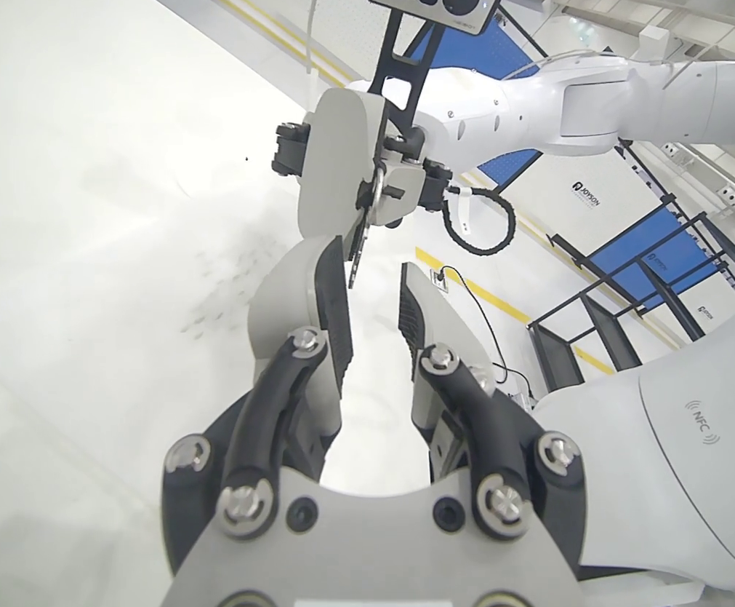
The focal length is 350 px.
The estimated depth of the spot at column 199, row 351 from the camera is 25.6cm.
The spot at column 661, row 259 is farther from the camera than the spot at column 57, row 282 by 346.2cm.
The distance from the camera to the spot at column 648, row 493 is 30.7cm.
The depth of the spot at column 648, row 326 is 428.5cm.
